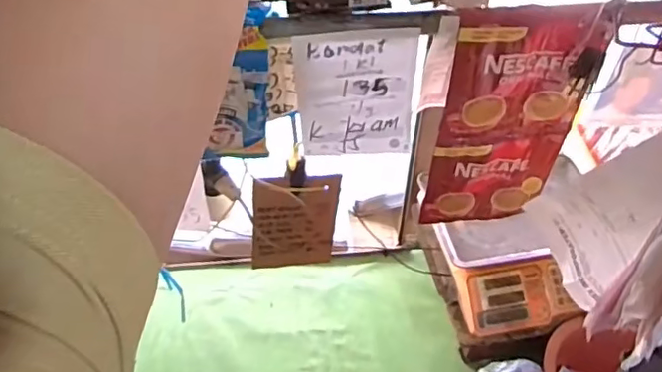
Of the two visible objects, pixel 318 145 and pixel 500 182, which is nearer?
pixel 318 145

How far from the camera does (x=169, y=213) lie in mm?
177

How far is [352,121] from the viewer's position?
1.771ft

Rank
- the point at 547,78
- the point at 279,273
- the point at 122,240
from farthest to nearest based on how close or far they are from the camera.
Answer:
the point at 279,273, the point at 547,78, the point at 122,240

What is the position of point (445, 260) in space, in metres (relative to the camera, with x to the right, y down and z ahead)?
(0.232, 0.149, 1.142)

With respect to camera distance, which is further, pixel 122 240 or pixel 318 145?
pixel 318 145

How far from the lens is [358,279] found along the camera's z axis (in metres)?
1.368

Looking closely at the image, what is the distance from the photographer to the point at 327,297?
52.87 inches

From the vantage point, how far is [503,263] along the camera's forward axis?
1029mm

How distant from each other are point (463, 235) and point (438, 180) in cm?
61.3

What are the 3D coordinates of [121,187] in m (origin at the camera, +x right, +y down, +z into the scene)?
(-0.057, 0.000, 0.154)

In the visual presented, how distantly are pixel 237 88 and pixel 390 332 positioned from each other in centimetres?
90.7

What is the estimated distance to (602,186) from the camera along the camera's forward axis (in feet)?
1.454

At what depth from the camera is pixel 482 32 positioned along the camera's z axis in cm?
47.5

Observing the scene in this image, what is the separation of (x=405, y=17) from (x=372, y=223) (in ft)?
3.994

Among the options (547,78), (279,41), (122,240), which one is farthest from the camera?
(547,78)

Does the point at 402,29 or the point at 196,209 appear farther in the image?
the point at 196,209

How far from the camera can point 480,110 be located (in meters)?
0.528

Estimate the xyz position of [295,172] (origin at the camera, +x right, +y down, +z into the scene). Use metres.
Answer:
(-0.055, -0.021, 0.885)

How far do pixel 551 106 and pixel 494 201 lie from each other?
13.7 cm

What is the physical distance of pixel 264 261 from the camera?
98.8 cm

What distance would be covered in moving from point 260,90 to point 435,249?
79.1cm

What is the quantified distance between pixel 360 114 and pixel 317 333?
838mm
